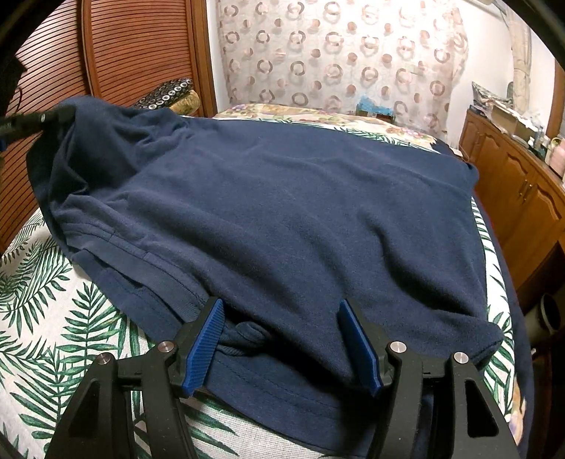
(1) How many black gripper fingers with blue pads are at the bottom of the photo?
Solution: There are two black gripper fingers with blue pads at the bottom.
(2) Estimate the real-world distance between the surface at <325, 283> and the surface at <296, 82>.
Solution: 84 inches
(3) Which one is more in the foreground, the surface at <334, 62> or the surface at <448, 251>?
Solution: The surface at <448, 251>
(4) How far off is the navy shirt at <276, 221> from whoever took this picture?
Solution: 7 inches
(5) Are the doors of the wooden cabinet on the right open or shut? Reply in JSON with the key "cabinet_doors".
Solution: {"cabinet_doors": "shut"}
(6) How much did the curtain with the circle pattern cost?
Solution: The photo can't show what the curtain cost, so I can't tell.
